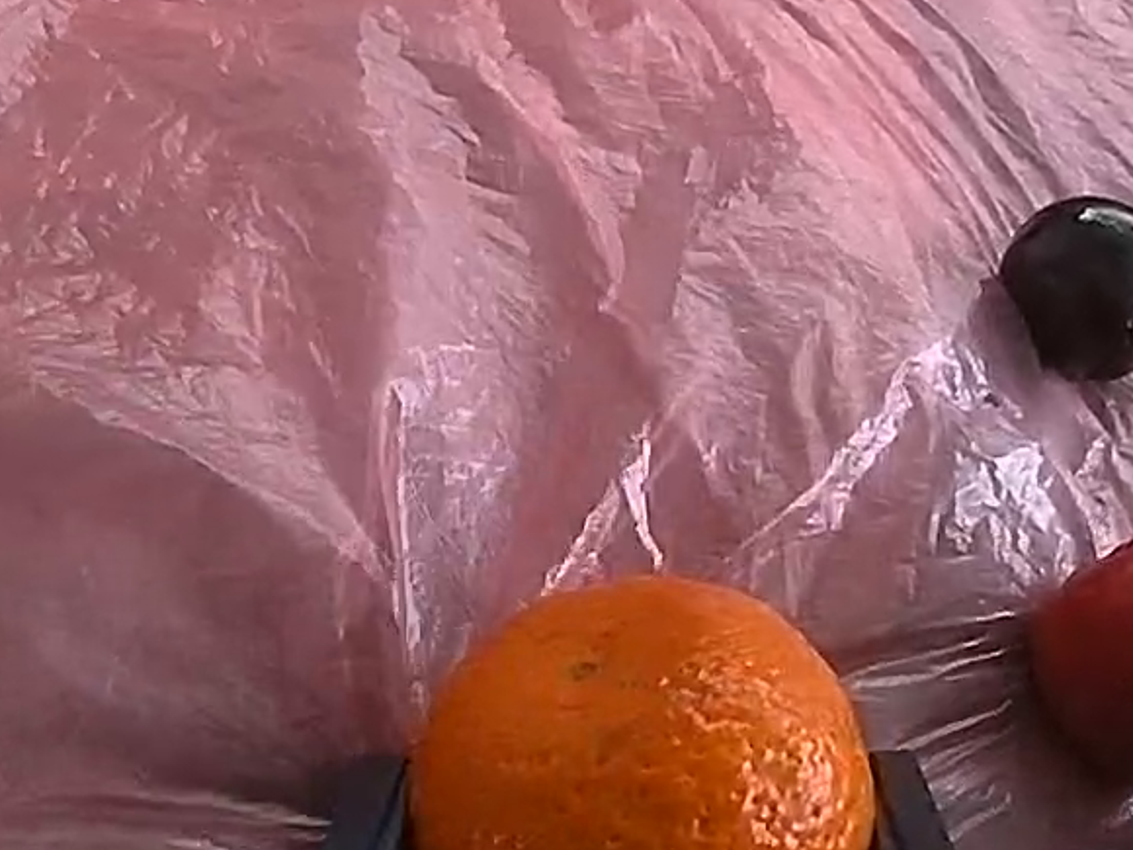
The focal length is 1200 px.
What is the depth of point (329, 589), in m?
0.12
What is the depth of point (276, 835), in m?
0.11
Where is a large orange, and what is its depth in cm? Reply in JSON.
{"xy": [645, 811], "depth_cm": 9.3}
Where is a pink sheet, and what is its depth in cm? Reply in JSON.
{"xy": [168, 255], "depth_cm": 13.7}
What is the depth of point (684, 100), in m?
0.18
